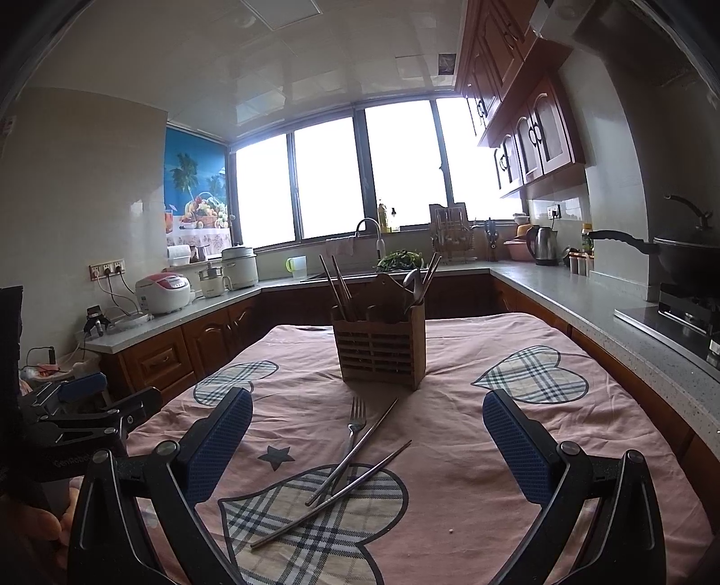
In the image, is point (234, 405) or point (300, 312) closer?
point (234, 405)

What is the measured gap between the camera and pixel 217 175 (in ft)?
7.103

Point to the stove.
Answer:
[682, 318]

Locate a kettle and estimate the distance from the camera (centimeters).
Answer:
(543,245), 132.9 centimeters

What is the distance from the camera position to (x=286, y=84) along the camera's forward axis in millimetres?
1494

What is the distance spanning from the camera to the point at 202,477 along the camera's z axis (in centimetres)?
6.4

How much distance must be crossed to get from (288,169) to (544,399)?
2611mm

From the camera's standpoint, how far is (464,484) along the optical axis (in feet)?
0.746

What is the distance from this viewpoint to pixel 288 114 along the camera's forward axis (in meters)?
2.014

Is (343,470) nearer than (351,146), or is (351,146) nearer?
(343,470)

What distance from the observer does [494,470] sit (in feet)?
0.757

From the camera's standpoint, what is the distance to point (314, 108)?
6.533ft

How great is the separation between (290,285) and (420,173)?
140.4 cm

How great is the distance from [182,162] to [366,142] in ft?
5.234

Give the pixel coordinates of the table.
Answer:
(600, 424)

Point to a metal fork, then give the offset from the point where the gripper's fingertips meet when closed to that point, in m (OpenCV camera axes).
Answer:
(353, 434), offset (-0.017, 0.129, 0.209)

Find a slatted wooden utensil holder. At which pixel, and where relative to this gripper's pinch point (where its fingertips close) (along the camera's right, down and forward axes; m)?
[379, 349], offset (0.021, 0.030, 0.323)

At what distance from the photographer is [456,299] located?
1504 millimetres

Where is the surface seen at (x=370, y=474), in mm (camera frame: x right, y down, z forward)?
(5, 180, 263)

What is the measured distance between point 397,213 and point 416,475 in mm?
2162

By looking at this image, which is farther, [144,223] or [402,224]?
[402,224]

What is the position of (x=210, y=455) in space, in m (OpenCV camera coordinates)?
(-0.051, 0.049, 0.072)
